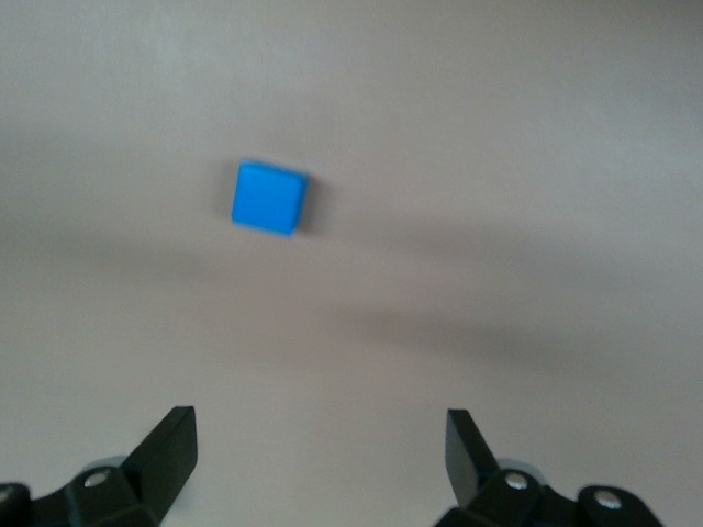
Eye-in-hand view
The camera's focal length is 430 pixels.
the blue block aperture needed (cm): 5.4
